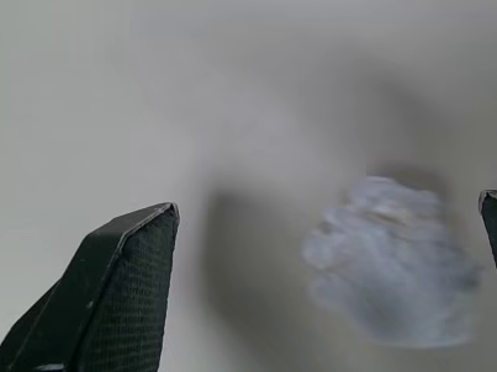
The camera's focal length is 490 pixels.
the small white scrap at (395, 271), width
4.0 centimetres
